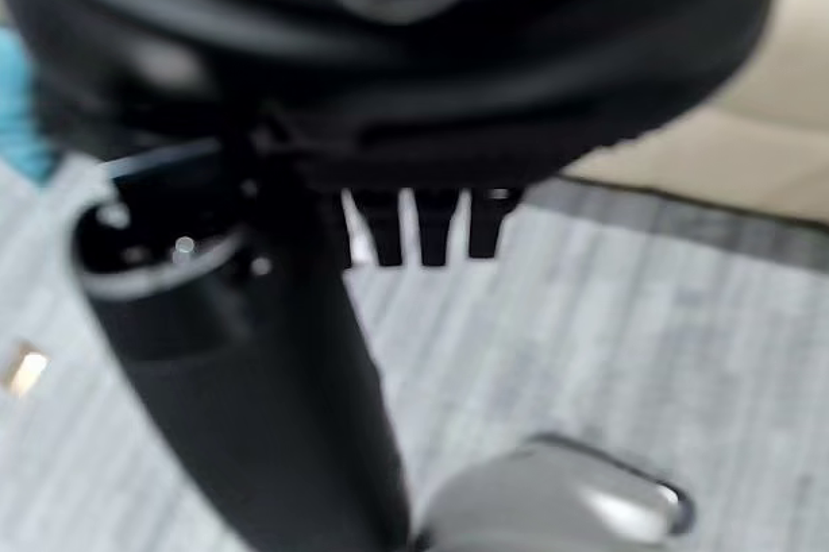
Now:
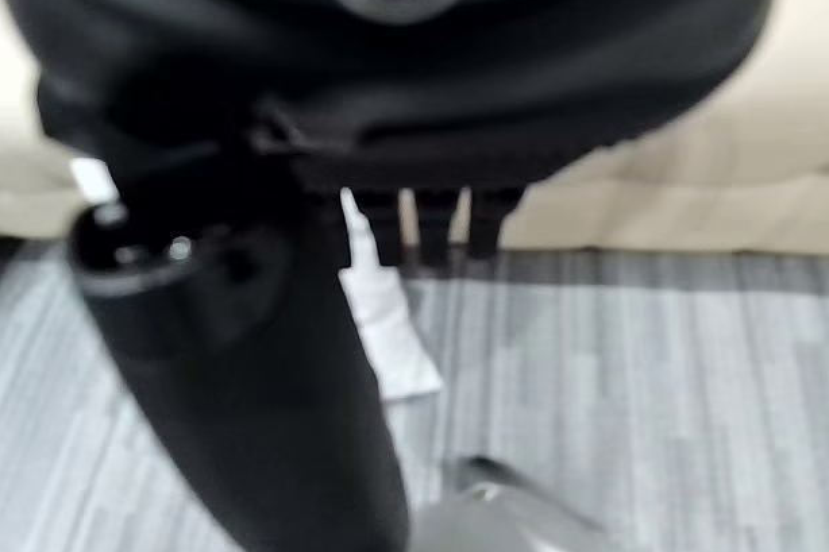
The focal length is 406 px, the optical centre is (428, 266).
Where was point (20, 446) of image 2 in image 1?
hidden
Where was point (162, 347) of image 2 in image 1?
on the gripper
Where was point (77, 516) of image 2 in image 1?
hidden
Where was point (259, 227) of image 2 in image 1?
on the gripper
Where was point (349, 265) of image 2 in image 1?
on the gripper
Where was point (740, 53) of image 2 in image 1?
on the gripper
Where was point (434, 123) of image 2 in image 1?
on the gripper
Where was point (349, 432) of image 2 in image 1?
on the gripper
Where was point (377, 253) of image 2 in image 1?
on the gripper
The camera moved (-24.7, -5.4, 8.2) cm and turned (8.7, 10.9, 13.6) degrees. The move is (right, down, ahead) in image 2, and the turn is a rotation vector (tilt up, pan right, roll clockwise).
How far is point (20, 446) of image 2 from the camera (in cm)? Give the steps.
Same point in image 1: hidden, so can't triangulate
Depth by eye ≈ 77.8 cm
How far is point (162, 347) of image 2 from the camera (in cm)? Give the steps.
Same point in image 1: it moves with the camera, so can't triangulate
Depth by eye ≈ 6.9 cm
